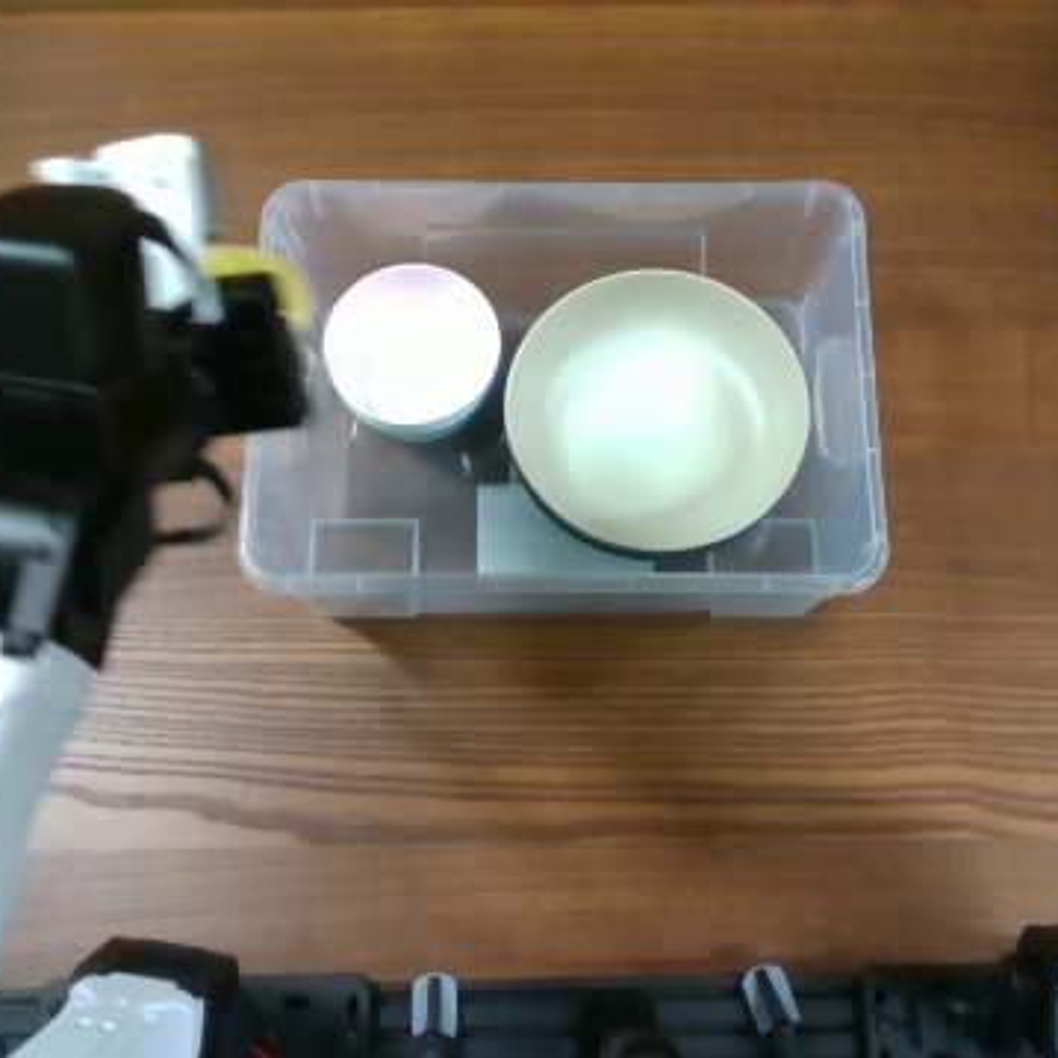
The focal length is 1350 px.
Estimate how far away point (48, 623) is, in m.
0.436
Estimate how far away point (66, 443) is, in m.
0.486
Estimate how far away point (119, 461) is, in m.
0.490
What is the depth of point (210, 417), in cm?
56.9
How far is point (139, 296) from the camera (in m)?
0.492
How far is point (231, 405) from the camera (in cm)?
58.8
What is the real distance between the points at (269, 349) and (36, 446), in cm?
12.9
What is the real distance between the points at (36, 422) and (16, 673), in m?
0.101
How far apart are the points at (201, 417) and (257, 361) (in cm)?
4.6
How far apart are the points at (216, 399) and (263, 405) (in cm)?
3.5
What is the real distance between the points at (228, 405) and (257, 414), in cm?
2.4
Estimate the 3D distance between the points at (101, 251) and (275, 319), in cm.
11.7
